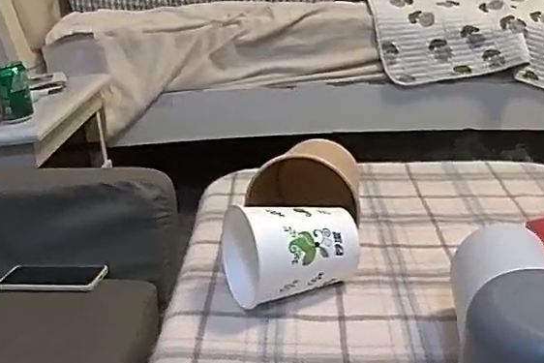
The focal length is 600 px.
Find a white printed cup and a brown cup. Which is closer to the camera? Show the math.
White printed cup: pixel (278, 253), depth ≈ 38.3 cm
Brown cup: pixel (315, 174), depth ≈ 45.1 cm
Compare the depths: 38.3 < 45.1
Closer: white printed cup
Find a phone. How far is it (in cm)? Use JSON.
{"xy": [30, 274], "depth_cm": 86.0}
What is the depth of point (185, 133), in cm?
155.6
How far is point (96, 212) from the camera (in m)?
0.845
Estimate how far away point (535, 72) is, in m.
1.446
